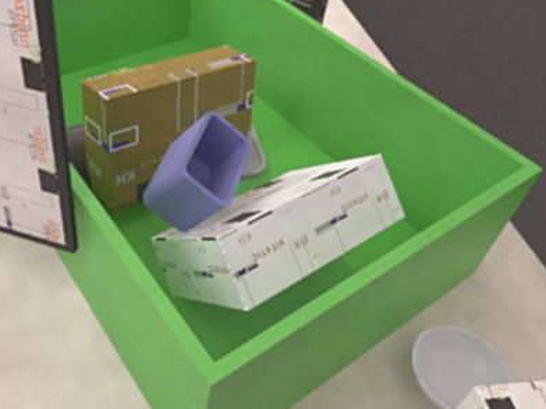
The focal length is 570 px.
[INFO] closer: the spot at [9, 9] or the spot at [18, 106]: spot at [9, 9]
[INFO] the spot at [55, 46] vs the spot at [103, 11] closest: spot at [55, 46]
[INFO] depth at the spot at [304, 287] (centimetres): 65.8
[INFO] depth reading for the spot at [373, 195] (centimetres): 57.7
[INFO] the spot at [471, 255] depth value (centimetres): 64.5
